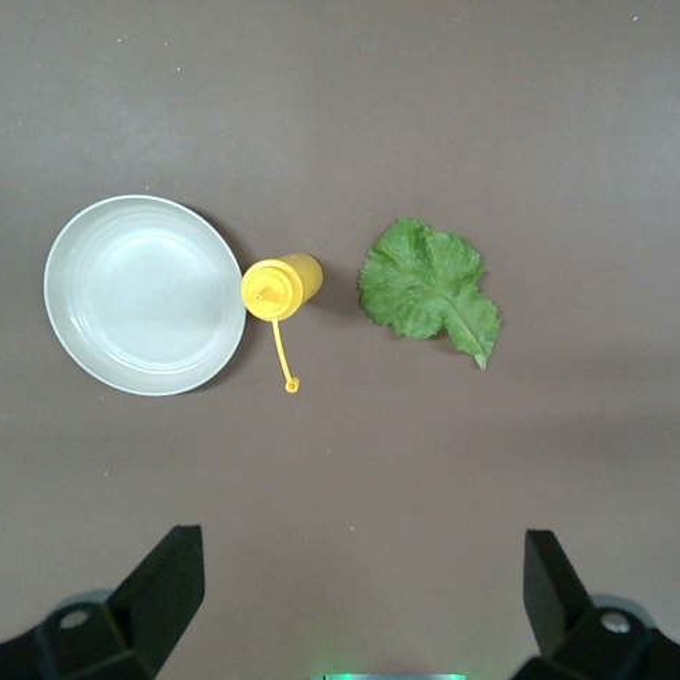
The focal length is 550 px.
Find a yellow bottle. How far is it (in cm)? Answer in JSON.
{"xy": [276, 284], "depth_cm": 40.6}
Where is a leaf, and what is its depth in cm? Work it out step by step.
Location: (421, 275)
Edges: (367, 260), (498, 313)
Size in pixels = √((498 − 367)² + (313 − 260)²) = 141 px
Actual size ≈ 14.3 cm
Depth = focal length × actual size / size in pixels = 550 × 14.3 / 141 = 55.8 cm
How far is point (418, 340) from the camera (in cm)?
57.1
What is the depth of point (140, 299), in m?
0.553
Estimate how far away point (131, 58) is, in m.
0.511
